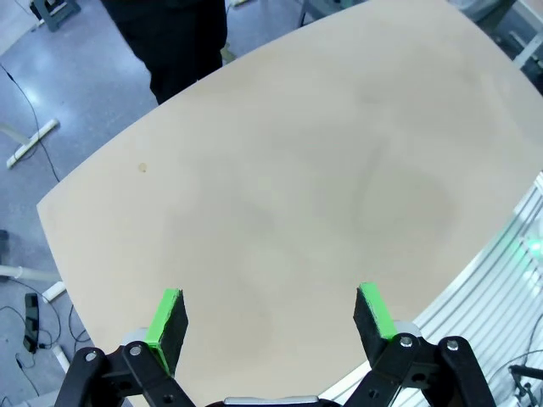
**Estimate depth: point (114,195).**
approx. 52.5 cm

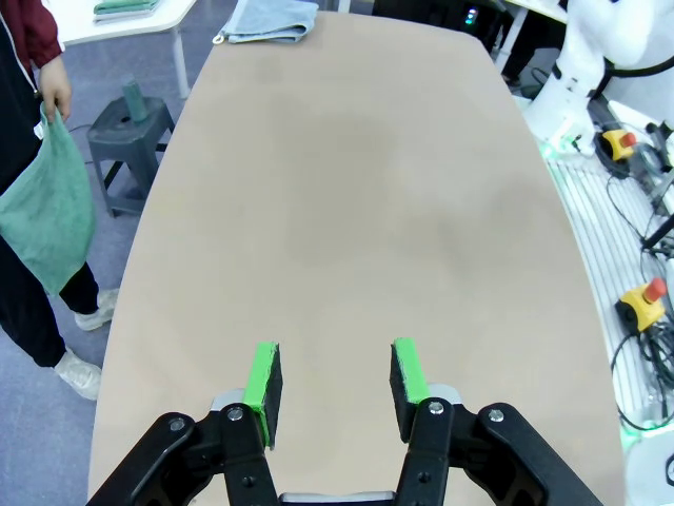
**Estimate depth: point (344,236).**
approx. 44.5 cm

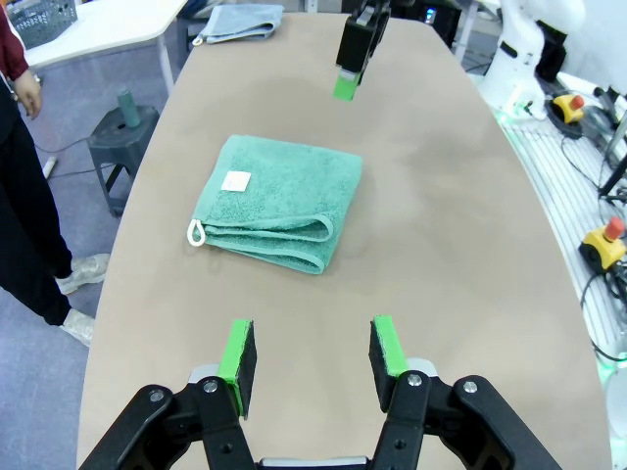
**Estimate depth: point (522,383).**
approx. 31.9 cm

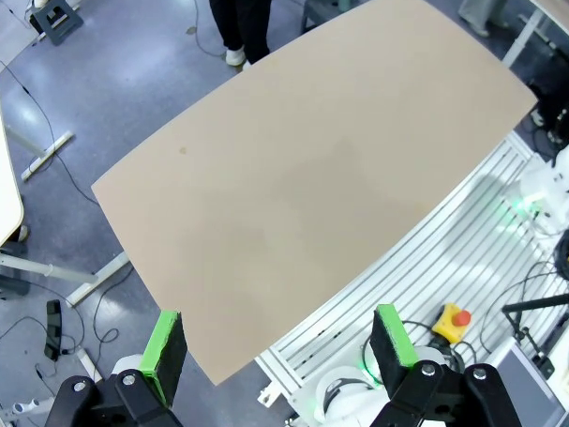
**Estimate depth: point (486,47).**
approx. 193.6 cm

